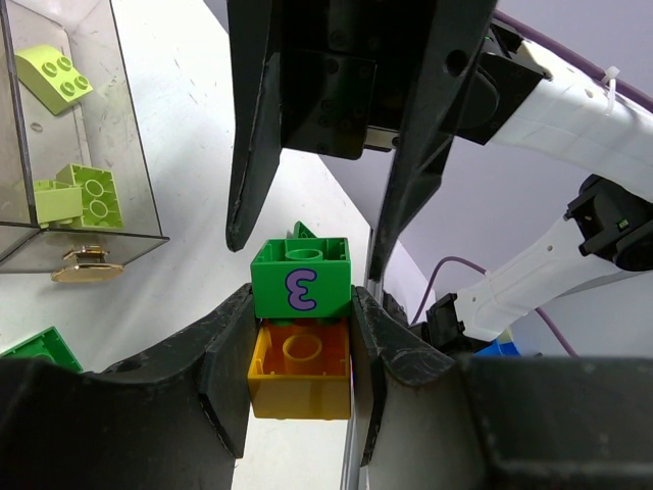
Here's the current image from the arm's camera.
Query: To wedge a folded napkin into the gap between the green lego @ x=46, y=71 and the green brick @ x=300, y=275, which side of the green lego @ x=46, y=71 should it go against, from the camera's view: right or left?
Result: right
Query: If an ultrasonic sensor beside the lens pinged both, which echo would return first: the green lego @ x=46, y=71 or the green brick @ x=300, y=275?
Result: the green brick
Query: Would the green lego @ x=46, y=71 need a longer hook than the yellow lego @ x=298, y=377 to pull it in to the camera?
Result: yes
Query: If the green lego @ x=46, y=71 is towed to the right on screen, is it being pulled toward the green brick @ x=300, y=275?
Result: yes
